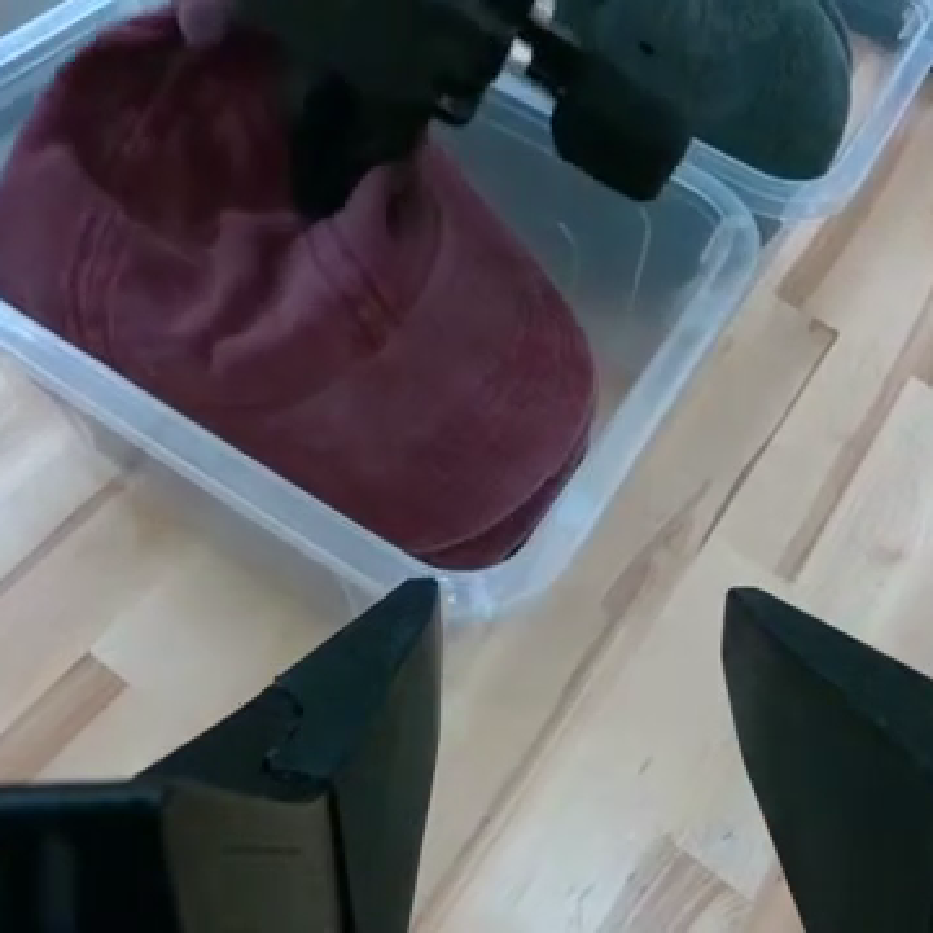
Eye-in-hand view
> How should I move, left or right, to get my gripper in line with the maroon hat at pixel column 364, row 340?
left
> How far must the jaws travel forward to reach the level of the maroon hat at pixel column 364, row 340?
19.9 centimeters
